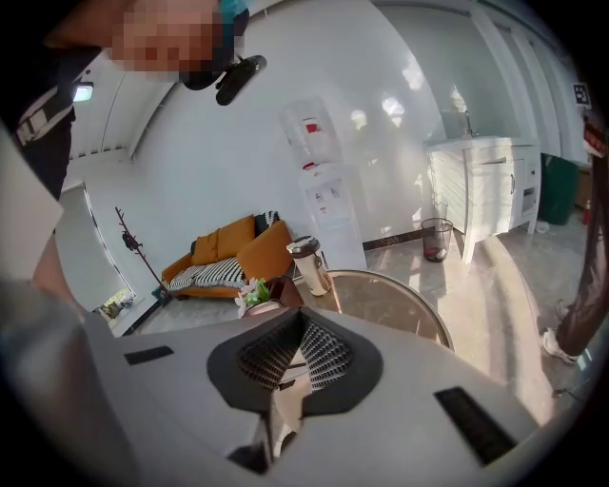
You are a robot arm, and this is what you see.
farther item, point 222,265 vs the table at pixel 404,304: Point 222,265
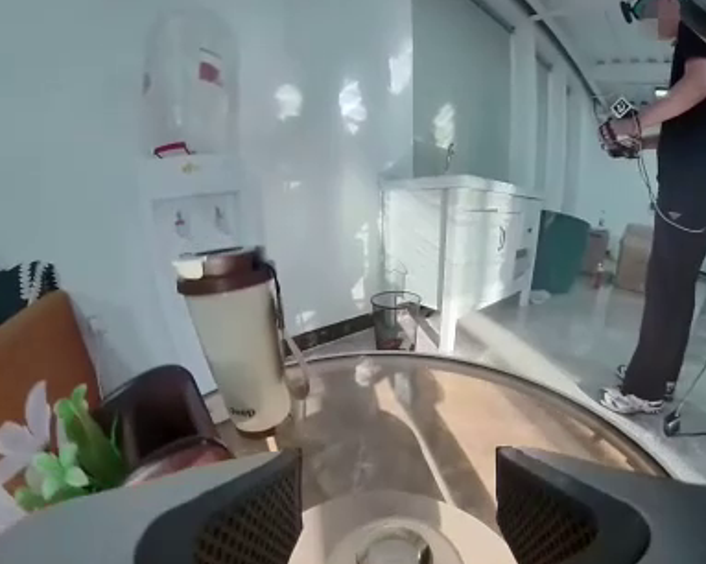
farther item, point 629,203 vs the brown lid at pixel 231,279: Point 629,203
